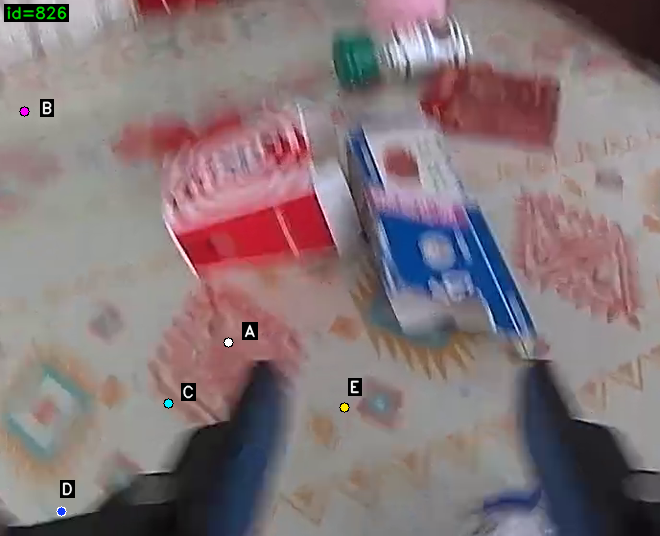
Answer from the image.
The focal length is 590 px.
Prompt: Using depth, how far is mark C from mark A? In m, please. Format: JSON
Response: {"answer_m": 0.042}

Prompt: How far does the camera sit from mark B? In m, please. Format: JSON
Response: {"answer_m": 0.468}

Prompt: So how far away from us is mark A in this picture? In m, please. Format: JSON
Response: {"answer_m": 0.275}

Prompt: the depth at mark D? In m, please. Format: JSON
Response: {"answer_m": 0.218}

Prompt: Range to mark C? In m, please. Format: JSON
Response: {"answer_m": 0.254}

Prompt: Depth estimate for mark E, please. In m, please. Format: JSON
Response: {"answer_m": 0.246}

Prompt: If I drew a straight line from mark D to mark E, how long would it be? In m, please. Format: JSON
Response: {"answer_m": 0.133}

